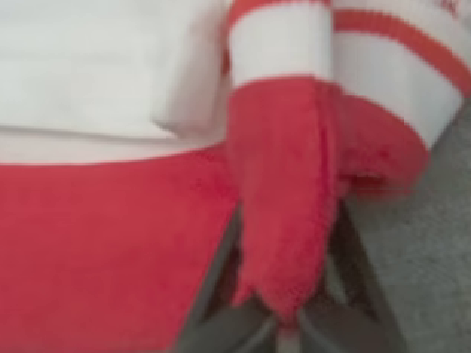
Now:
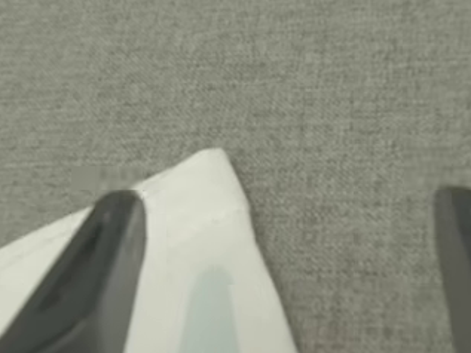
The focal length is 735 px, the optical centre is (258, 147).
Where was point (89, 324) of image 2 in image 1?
on the gripper
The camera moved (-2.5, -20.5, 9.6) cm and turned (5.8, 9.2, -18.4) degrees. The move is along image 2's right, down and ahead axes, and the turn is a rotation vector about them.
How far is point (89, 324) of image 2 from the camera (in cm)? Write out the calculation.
Same point in image 1: it moves with the camera, so can't triangulate
Depth by eye ≈ 8.0 cm
